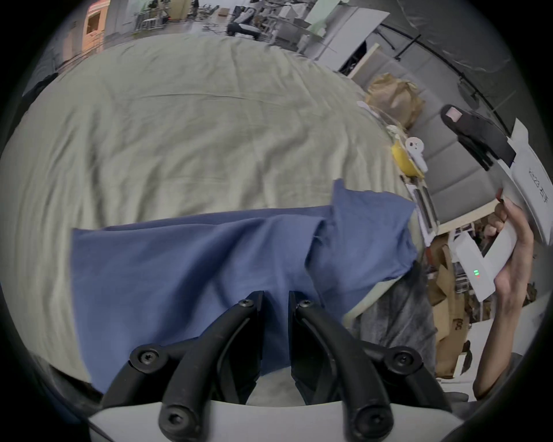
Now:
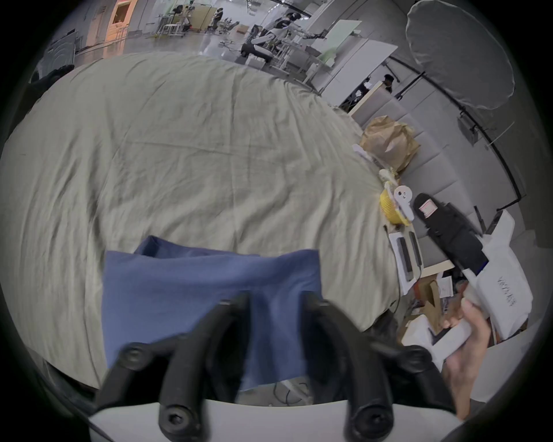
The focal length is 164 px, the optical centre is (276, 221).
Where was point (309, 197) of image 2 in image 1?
[327, 138]
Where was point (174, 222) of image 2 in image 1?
[188, 155]
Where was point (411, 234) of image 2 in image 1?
[424, 189]
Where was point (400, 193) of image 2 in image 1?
[412, 144]
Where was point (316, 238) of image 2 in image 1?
[342, 174]
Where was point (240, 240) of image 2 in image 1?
[264, 170]
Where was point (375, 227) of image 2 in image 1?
[393, 175]
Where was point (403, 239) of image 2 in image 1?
[418, 191]
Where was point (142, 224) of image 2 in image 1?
[149, 162]
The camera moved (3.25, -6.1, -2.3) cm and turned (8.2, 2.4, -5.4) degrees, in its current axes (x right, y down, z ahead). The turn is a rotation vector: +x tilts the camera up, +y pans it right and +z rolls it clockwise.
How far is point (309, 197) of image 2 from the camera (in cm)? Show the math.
In image 1: (327, 138)
Lens distortion: too large to triangulate
Depth ≈ 33.2 cm
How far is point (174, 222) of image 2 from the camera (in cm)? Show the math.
In image 1: (188, 155)
Lens distortion: too large to triangulate
Depth ≈ 18.5 cm
